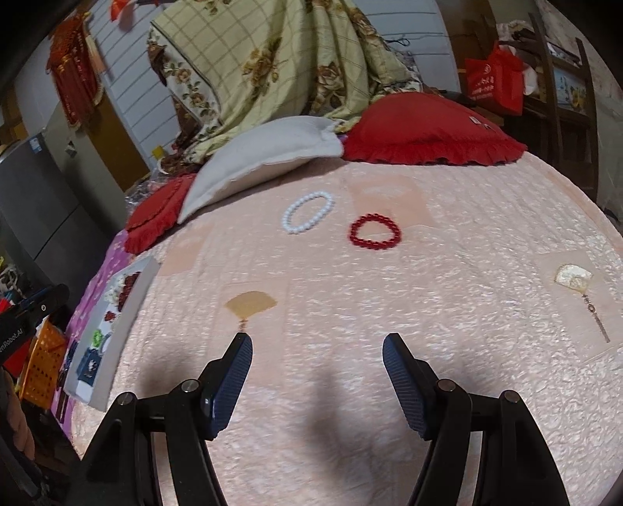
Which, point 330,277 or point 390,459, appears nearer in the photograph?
point 390,459

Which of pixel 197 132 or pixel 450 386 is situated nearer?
pixel 450 386

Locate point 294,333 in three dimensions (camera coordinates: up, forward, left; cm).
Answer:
(-5.6, 23.1, 1.8)

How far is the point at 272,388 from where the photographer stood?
19.9 centimetres

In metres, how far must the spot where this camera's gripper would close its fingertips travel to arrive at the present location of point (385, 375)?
0.084

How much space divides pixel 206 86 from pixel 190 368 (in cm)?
113.9

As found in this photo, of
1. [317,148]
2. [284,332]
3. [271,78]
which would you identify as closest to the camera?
[284,332]

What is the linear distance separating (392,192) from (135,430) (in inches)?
14.73

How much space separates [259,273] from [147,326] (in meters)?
0.222

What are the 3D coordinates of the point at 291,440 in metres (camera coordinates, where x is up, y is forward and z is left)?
(-0.133, 0.161, 0.017)

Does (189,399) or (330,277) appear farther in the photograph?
(330,277)

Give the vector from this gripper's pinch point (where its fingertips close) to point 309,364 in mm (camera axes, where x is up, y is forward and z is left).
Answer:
(-42, 75, 4)

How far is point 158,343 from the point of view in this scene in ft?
0.943

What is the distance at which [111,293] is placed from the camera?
1.297ft

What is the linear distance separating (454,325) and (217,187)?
50.8 cm

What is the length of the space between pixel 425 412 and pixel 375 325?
5.74 inches

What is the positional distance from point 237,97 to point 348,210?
0.860m

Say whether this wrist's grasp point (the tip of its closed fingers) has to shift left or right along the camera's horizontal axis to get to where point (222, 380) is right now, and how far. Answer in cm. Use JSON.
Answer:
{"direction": "left", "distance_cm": 3.5}

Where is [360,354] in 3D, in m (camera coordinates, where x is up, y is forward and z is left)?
(-0.067, 0.195, -0.040)

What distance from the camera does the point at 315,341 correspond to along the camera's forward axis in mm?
218

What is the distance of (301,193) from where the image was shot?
419mm

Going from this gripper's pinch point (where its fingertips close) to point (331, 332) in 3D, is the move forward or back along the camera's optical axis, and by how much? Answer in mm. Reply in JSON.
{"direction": "forward", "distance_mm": 90}

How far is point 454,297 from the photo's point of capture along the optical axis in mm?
194

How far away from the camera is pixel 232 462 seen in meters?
0.156

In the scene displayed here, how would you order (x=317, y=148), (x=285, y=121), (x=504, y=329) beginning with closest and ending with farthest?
(x=504, y=329), (x=317, y=148), (x=285, y=121)

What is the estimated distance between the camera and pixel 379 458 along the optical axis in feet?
0.432

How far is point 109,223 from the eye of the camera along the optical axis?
4.422 feet
